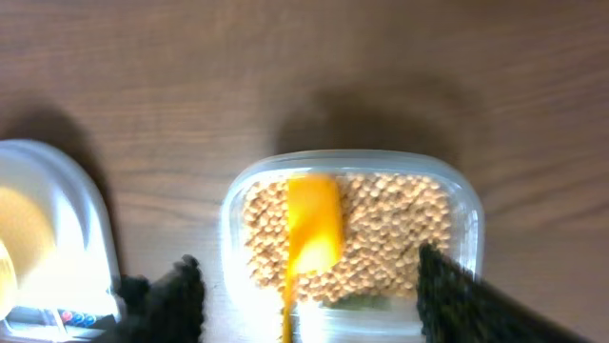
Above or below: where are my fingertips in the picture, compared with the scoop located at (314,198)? The fingertips appear below the scoop located at (314,198) in the picture.
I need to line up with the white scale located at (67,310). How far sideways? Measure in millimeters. 248 mm to the left, more or less.
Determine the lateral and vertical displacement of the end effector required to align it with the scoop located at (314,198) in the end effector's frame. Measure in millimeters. It's 7 mm to the right and 24 mm down.
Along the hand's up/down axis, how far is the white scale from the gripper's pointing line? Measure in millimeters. I'd say 196 mm down.
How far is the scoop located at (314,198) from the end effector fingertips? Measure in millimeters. About 96 mm straight-line.
